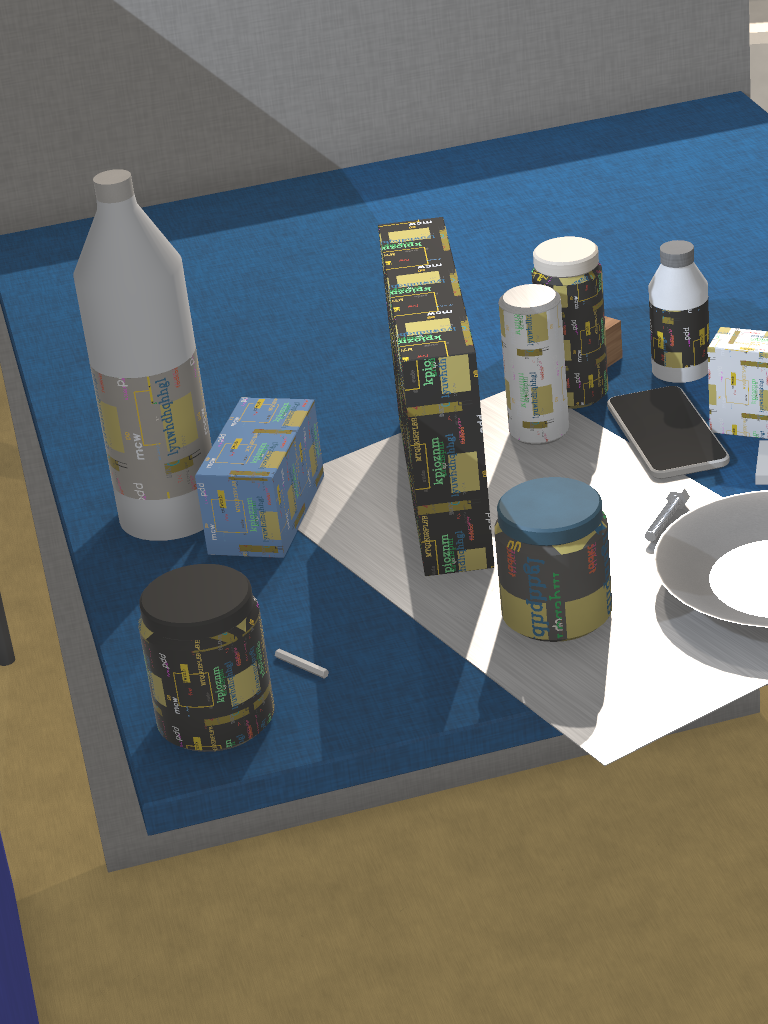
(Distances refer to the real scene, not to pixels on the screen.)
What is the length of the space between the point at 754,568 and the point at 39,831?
60.56 inches

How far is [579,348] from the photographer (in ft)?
6.456

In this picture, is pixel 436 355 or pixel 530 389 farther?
pixel 530 389

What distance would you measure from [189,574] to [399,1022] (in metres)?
1.185

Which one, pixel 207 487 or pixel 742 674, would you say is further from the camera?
pixel 207 487

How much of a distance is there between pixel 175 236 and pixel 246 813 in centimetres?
87.4

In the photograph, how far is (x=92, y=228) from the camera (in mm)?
1773

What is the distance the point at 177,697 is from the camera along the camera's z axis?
1595 mm

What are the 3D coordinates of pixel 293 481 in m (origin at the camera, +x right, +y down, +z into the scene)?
(-0.075, -0.025, 1.855)

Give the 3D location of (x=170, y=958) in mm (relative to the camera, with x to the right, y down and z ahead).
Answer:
(-266, 556, 2785)

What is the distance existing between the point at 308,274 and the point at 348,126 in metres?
0.288

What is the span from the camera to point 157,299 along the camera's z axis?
177.5cm

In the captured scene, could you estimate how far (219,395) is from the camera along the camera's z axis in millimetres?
2097

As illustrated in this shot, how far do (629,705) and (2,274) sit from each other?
3.420 feet

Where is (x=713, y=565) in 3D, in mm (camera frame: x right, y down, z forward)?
(259, 42, 1757)

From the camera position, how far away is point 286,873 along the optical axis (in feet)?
9.523

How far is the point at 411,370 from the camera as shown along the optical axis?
5.563 feet

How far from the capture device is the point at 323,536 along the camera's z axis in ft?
6.102

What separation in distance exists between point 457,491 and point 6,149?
0.908 m

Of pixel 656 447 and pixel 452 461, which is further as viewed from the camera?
pixel 656 447

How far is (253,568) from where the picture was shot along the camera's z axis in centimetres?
183.0
